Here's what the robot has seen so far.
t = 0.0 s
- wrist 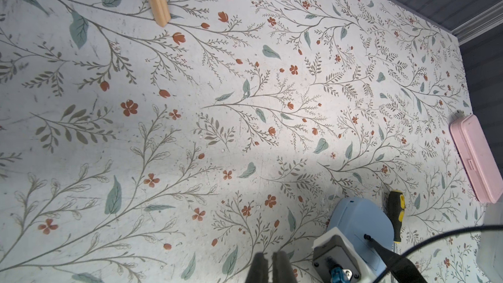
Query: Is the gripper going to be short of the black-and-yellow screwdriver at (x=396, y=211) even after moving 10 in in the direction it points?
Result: no
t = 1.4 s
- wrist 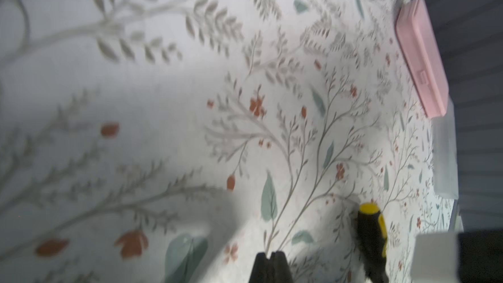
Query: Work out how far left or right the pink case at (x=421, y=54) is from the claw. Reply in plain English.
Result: The lateral offset of the pink case at (x=421, y=54) from the gripper fingertips is 9.9 in right.
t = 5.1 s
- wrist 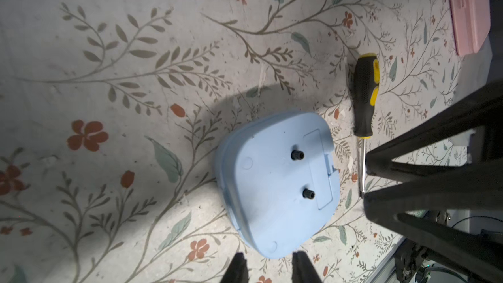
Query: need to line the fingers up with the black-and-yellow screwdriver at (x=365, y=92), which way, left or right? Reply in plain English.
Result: From the hand's current position, the black-and-yellow screwdriver at (x=365, y=92) is to the right.
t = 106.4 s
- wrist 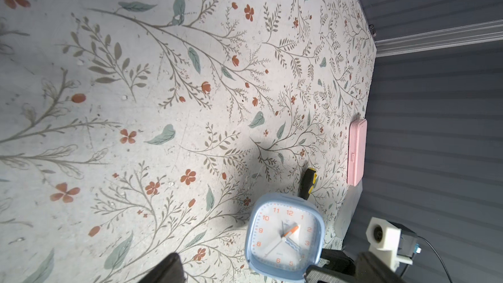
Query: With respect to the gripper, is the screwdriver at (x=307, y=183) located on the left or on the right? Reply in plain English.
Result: To reach the screwdriver at (x=307, y=183), the hand has to go right.
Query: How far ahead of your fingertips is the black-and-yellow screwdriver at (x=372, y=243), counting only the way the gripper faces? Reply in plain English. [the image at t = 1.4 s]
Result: The approach-axis offset between the TCP and the black-and-yellow screwdriver at (x=372, y=243) is 2.4 in.
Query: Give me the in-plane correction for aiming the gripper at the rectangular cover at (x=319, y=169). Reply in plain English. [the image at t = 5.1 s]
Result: The sideways and vertical offset from the gripper's axis to the rectangular cover at (x=319, y=169) is 1.5 in right and 0.6 in up.
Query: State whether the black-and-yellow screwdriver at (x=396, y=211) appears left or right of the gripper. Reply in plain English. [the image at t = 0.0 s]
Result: For alignment with the black-and-yellow screwdriver at (x=396, y=211), the direction of travel is right.
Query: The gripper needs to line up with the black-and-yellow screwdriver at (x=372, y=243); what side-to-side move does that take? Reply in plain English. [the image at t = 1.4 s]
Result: Lining my fingers up with the black-and-yellow screwdriver at (x=372, y=243) takes a sideways move of 3.9 in right.
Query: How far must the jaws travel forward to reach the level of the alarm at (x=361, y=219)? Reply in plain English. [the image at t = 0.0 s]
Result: The alarm at (x=361, y=219) lies ahead of the gripper tips, along the gripper axis, by 5.1 in.
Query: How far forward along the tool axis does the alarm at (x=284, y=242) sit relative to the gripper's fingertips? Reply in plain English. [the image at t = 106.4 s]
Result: The fingertips would draw even with the alarm at (x=284, y=242) after a forward move of 3.7 in.
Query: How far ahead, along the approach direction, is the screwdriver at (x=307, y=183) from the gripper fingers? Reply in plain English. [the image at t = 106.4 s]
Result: The axial distance from the jaws to the screwdriver at (x=307, y=183) is 10.2 in.
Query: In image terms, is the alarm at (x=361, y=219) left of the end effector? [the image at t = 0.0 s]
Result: no
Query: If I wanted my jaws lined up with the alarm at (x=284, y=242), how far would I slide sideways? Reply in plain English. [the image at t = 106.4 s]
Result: The left/right gap between the gripper fingers and the alarm at (x=284, y=242) measures 0.8 in right.
